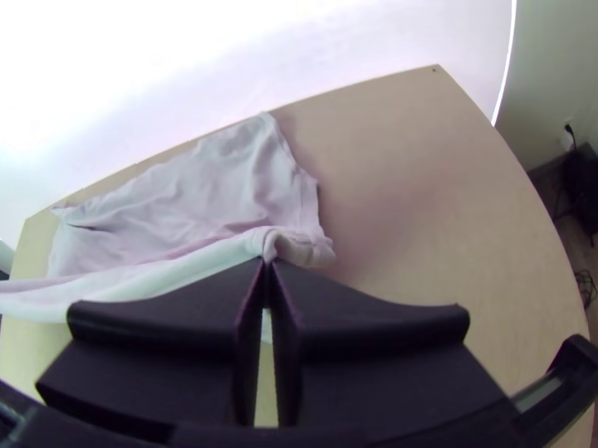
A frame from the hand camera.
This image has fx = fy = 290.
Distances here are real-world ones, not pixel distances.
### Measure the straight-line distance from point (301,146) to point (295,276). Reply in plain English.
I'd say 36.1 cm.

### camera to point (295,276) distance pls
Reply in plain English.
Point (295,276) sits about 7.9 cm away.

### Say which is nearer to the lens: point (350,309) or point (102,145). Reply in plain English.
I'd say point (350,309).

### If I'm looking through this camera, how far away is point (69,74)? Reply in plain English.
33.5 cm, roughly.

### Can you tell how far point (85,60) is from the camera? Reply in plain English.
That's 32.8 cm.

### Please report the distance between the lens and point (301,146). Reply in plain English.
The depth is 41.6 cm.

